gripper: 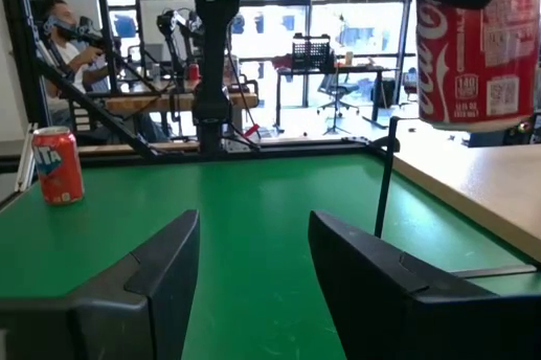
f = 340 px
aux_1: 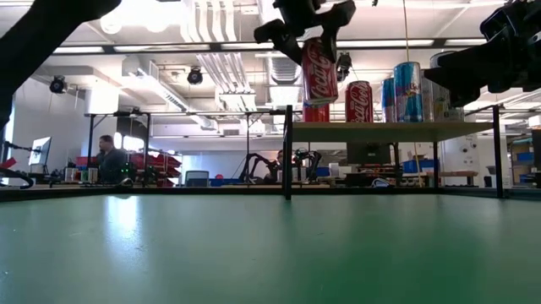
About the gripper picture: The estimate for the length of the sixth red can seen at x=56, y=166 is 13 centimetres.
